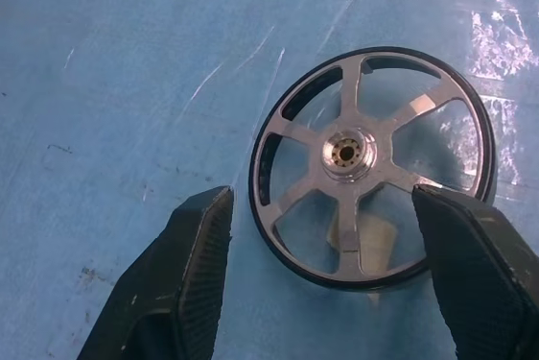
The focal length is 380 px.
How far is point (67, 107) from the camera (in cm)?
20.5
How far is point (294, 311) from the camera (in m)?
0.14
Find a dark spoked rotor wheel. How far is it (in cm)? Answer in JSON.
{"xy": [351, 163], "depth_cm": 12.3}
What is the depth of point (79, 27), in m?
0.22
